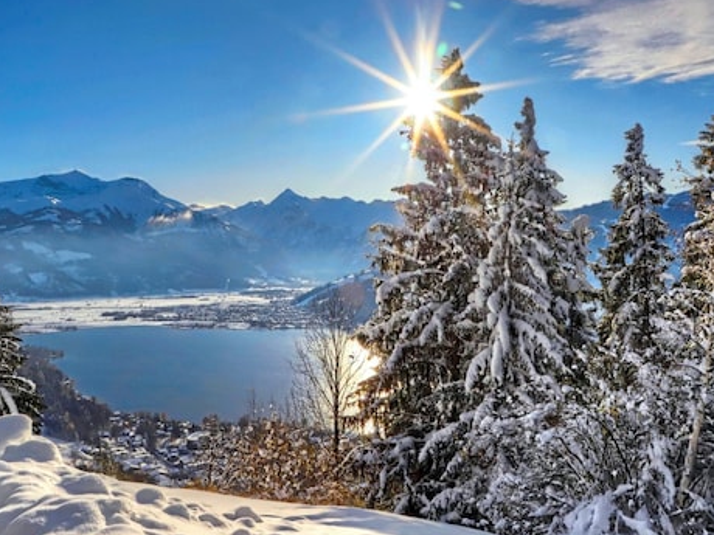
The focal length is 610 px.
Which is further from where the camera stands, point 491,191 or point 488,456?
point 491,191

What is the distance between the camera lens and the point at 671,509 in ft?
27.6

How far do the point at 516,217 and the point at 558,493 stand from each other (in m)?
6.13

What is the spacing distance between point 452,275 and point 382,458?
465 cm

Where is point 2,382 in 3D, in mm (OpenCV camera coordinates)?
(-12727, 4128, 22186)

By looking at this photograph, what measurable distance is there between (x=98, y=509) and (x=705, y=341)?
28.7 ft

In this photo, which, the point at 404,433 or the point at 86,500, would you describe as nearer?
the point at 86,500

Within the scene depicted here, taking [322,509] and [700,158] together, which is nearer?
[322,509]

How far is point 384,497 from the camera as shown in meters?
14.4

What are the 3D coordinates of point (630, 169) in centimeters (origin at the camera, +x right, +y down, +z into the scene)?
(749, -267, 1645)

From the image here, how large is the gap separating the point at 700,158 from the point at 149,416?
2973 inches

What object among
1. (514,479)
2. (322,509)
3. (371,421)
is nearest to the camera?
(322,509)

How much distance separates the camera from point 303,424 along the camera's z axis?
30.6 m

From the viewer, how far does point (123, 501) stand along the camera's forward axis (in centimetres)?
500

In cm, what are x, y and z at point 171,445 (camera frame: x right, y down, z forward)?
(-1978, 1908, 6557)

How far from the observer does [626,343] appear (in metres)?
14.7

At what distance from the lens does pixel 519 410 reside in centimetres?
994

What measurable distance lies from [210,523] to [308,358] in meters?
21.3

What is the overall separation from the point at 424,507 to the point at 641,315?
25.9 feet

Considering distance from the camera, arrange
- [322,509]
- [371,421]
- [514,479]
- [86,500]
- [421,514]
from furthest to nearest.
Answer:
[371,421], [421,514], [514,479], [322,509], [86,500]

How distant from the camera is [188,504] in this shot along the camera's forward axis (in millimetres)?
5839

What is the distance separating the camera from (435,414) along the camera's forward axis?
14675mm

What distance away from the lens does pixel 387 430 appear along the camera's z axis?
15.4 metres
